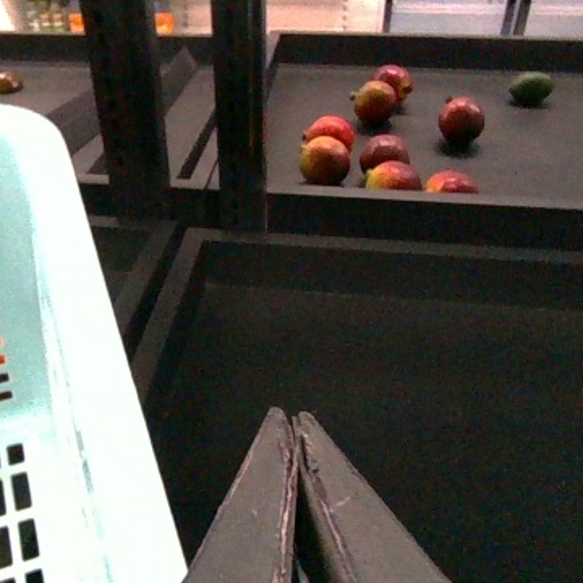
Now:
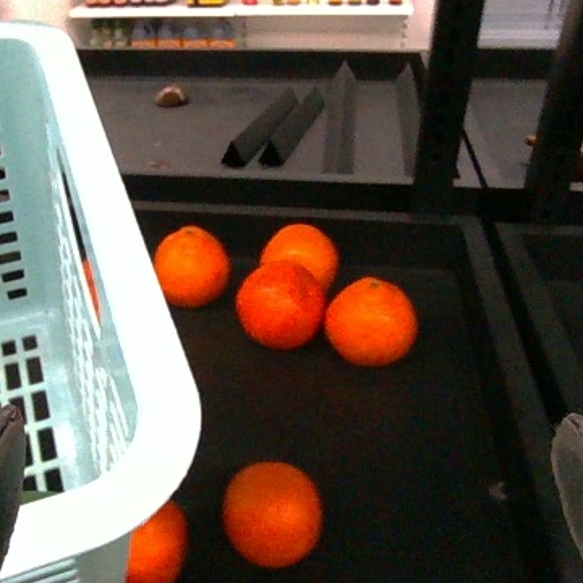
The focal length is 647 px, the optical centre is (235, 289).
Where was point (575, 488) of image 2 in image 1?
on the gripper
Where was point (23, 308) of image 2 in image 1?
[7, 411]
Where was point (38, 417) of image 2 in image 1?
[25, 554]
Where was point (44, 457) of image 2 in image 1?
out of view
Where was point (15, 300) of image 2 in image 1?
out of view
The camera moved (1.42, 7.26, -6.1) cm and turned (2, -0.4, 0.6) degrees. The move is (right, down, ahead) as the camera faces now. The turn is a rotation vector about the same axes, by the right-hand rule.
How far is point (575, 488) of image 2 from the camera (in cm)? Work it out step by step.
Match in image 1: it moves with the camera, so can't triangulate
Depth ≈ 9.5 cm
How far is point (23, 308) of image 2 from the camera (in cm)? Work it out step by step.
Match in image 1: (7, 411)
Lens distortion: small
Without the rotation = (7, 411) rotated by (-2, 0.4, -0.6) degrees = (12, 437)
Parallax in y = 437 - 308 = 129 px
Pixels from centre = 437 - 289 = 148 px
Depth = (focal length * move down - pixels from centre * move ahead) / parallax = (647 * 7.26 - 148 * (-6.1)) / 129 = (4697.22 - (-902.8)) / 129 = 5600.02 / 129 = 43.4 cm
